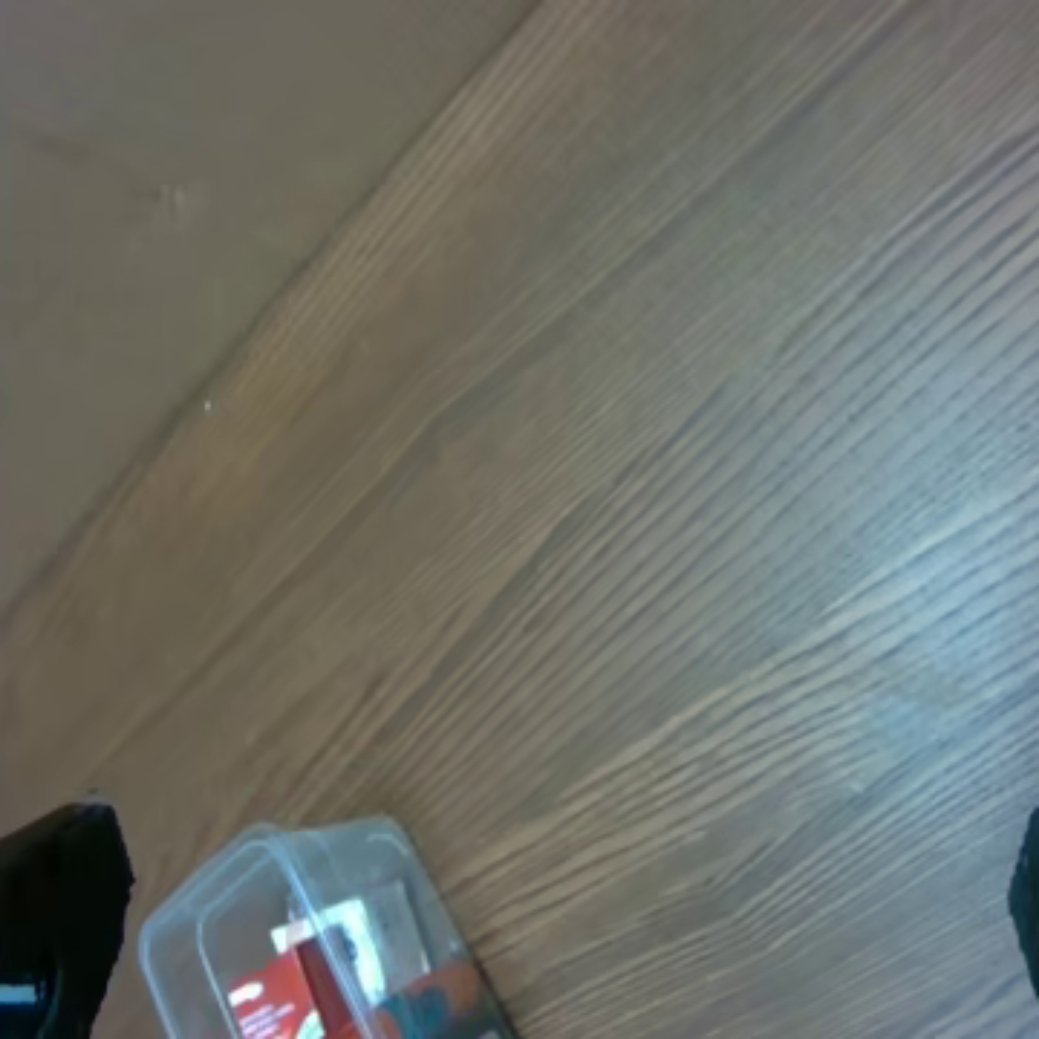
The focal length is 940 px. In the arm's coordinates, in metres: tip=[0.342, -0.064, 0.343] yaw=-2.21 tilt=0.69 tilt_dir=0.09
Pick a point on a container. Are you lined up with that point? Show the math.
Container: pixel (330, 899)
Going straight down, the gripper lands at: (956, 647)
Gap right in the picture ≈ -0.280 m
Gap up in the picture ≈ -0.130 m
Picture right, in the arm's axes = (cos(yaw), sin(yaw)) = (cos(-2.21), sin(-2.21)) = (-0.597, -0.803)
Picture up, in the arm's axes = (-sin(yaw), cos(yaw)) = (0.803, -0.597)
Move = gap right · picture right + gap up · picture up = -0.280 · (-0.597, -0.803) + (-0.130) · (0.803, -0.597) = (0.063, 0.302) m
New position = tip + move = (0.342, -0.064) + (0.063, 0.302) = (0.405, 0.238) m
Distance to move = √(0.063² + 0.302²) = 0.309 m
Lined up (within 0.02 m)? 0.309 ≥ 0.02, so no
